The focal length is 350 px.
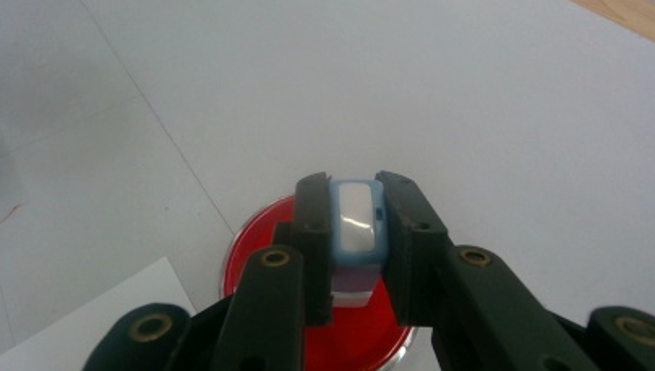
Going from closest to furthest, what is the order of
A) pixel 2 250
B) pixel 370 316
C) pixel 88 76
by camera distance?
pixel 370 316, pixel 2 250, pixel 88 76

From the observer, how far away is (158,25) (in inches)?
9.48

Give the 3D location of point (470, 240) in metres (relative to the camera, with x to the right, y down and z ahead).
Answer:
(0.065, 0.025, 0.162)

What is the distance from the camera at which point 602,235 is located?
0.541 feet

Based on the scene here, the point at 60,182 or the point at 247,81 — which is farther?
the point at 247,81

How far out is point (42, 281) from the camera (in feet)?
0.486

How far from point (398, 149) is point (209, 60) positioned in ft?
0.436

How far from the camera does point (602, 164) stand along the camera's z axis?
0.186 meters

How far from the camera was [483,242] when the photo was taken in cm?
16.2

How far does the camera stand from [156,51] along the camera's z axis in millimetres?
227

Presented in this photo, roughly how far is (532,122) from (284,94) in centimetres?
14.4

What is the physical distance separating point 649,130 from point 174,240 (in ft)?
0.852

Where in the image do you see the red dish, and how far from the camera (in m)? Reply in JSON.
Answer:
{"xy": [336, 345], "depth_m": 0.126}

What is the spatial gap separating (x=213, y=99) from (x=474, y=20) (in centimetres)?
19.0

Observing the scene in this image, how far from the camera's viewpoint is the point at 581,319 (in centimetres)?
14.5

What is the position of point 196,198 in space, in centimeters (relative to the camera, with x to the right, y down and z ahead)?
(-6.4, 0.6, 17.1)

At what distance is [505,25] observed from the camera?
249 mm

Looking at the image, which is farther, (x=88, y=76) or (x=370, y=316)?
(x=88, y=76)
